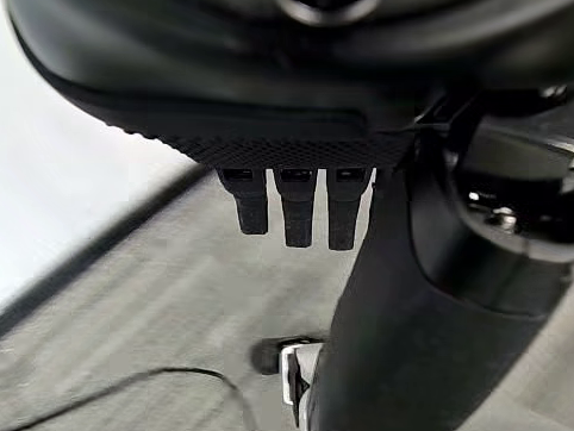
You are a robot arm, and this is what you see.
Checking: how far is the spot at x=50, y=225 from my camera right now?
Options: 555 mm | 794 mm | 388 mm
555 mm

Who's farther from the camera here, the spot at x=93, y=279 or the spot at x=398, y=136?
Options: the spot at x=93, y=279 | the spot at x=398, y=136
the spot at x=93, y=279

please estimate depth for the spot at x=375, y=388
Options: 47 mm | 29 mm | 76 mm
76 mm

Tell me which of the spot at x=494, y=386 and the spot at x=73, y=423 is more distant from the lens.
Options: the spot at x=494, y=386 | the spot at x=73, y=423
the spot at x=73, y=423

